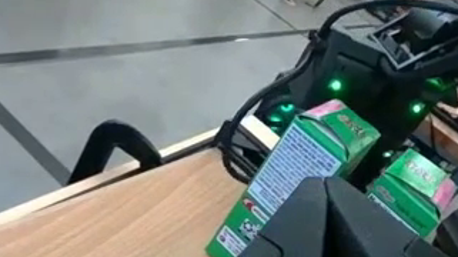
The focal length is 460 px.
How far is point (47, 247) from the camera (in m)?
0.254
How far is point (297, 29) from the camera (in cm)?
460.0
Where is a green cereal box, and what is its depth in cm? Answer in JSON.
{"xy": [411, 189], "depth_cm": 26.2}
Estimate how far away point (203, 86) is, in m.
2.719
